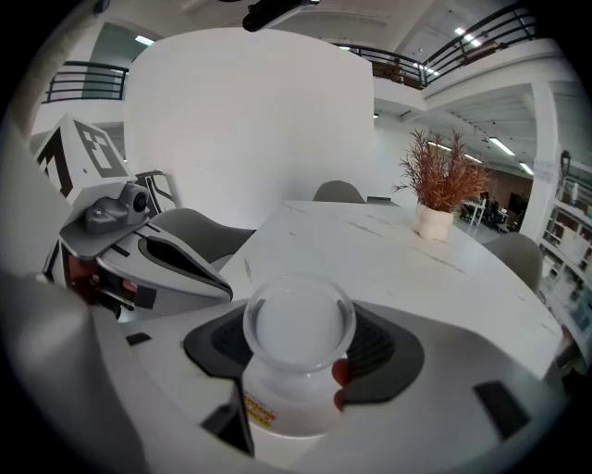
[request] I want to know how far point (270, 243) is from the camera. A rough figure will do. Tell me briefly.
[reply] The image puts point (270, 243) at a depth of 0.3 metres.
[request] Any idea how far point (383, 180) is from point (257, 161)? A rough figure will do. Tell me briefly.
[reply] Going straight from point (383, 180) to point (257, 161) covers 3.7 metres.
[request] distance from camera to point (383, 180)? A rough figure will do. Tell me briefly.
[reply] The z-distance from the camera to point (383, 180) is 3.5 metres.
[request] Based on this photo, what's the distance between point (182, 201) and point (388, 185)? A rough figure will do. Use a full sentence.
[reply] Point (388, 185) lies at a distance from point (182, 201) of about 4.8 metres.
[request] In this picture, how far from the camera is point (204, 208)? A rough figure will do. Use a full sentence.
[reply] Relative to the camera, point (204, 208) sits at a depth of 1.6 metres.
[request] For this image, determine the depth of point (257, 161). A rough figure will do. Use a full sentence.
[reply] From where the picture was taken, point (257, 161) is about 1.3 metres away.
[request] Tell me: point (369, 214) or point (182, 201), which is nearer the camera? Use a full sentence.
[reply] Between point (369, 214) and point (182, 201), the one that comes first in depth is point (369, 214).
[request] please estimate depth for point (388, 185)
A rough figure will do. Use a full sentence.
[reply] From the viewpoint of this photo, point (388, 185) is 3.6 metres away.
